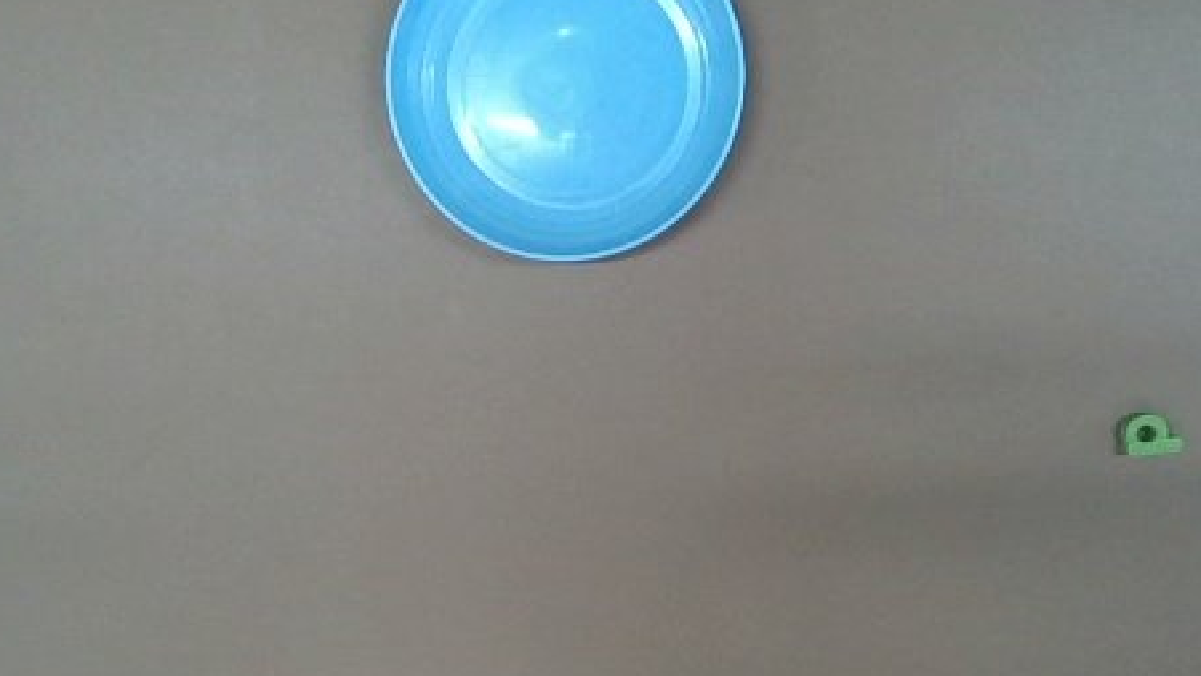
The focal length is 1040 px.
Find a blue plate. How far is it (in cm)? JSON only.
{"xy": [565, 73], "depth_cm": 58.7}
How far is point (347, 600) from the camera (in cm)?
64.9
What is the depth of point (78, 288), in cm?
62.7
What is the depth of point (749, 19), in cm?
58.3
